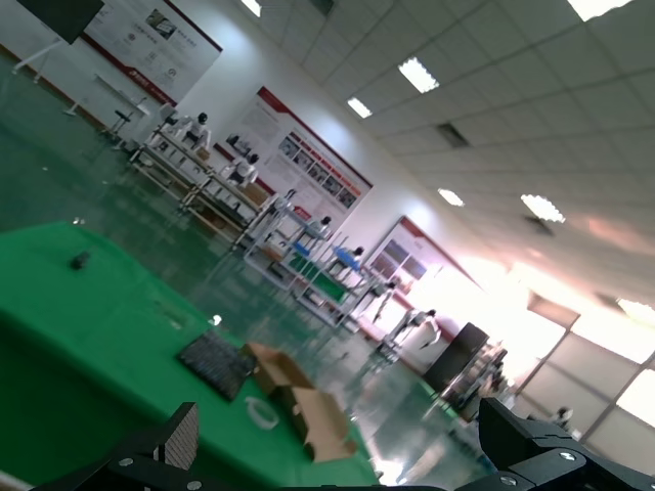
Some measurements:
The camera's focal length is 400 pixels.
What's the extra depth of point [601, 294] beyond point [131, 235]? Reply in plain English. Point [601, 294] is 2.87 metres farther back.
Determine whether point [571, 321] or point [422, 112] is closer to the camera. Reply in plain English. It looks like point [422, 112] is nearer.
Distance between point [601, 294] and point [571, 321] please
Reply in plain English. Best guess: 1.72 metres.
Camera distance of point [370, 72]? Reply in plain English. Close to 6.21 metres.
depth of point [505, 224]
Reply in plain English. Its depth is about 7.56 metres.
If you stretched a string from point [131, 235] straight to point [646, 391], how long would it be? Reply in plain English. Just about 8.56 metres.
